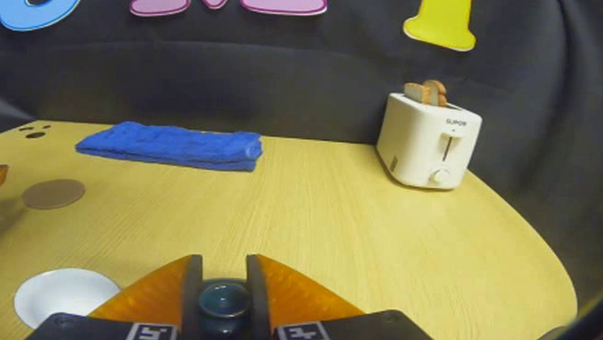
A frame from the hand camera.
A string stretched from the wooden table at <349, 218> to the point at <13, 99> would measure 93.2 centimeters.
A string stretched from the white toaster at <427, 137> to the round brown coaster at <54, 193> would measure 61.3 centimeters.
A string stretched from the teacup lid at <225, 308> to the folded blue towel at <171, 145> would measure 51.4 centimeters.
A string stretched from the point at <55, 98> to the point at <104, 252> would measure 60.5 centimeters.
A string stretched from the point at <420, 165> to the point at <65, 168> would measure 64.2 centimeters.
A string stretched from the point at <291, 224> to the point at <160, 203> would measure 18.6 centimeters.
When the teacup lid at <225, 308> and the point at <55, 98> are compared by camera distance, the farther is the point at <55, 98>.
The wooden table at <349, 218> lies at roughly 40.9 centimeters from the camera.
